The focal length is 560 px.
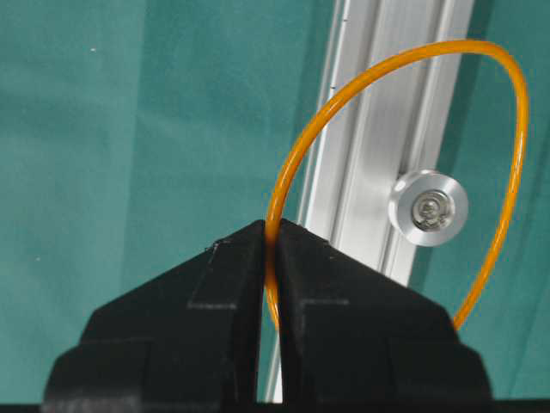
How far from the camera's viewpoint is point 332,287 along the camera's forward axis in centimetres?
9.3

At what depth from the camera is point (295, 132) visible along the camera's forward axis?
29.7 cm

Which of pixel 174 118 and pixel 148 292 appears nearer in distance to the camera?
pixel 148 292

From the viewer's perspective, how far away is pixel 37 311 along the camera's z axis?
0.313 m

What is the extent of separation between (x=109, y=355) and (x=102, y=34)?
23.8 centimetres

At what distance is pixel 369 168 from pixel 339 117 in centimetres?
3.0

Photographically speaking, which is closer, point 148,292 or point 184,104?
point 148,292

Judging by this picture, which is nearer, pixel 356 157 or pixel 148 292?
pixel 148 292

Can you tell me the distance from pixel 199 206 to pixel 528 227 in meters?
0.189

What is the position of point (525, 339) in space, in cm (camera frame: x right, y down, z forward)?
(15.7, 7.7, 34.4)

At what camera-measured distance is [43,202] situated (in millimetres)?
295

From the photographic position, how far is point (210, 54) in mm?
282

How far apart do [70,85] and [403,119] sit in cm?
16.6

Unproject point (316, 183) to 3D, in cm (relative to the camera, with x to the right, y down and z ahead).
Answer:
(2.2, -1.6, 27.6)

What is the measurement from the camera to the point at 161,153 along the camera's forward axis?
0.963ft

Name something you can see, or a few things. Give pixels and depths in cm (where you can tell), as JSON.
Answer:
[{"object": "rail", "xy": [369, 129], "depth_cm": 27.2}, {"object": "thin orange rubber band", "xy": [521, 129]}]

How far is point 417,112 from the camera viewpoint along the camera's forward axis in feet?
0.912

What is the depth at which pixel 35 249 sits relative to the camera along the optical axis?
302mm
